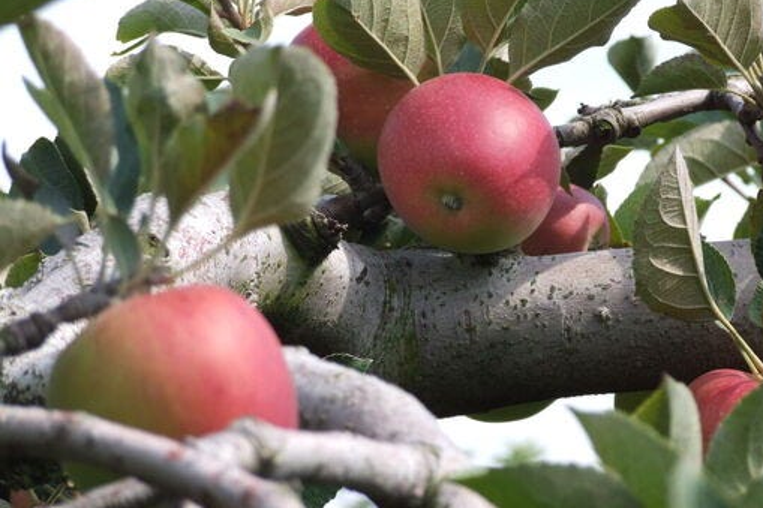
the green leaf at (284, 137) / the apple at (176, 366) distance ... 74 mm
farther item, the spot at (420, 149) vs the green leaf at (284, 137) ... the spot at (420, 149)
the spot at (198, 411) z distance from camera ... 544 mm
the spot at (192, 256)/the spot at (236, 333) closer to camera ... the spot at (236, 333)
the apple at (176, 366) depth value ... 545 mm
